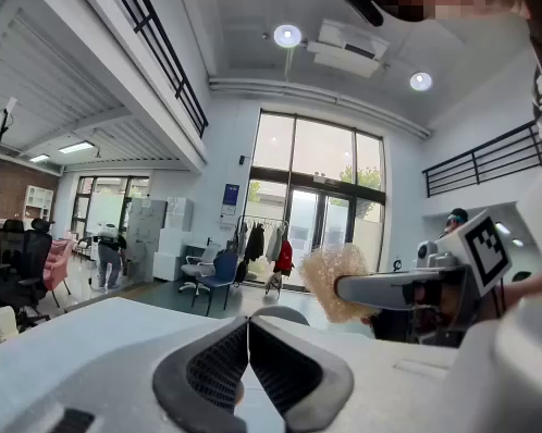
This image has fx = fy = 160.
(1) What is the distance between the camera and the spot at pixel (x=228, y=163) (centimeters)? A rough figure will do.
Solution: I'd say 368 cm.
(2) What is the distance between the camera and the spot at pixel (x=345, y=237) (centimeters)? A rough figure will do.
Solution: I'd say 392 cm.
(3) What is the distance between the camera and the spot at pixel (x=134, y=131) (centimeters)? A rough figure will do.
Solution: I'd say 218 cm.
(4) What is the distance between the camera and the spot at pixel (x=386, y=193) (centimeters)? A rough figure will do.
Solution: I'd say 416 cm.
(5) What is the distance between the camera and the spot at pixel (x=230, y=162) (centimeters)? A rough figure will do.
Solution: I'd say 369 cm.
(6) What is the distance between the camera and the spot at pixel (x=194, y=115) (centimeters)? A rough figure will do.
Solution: I'd say 315 cm.
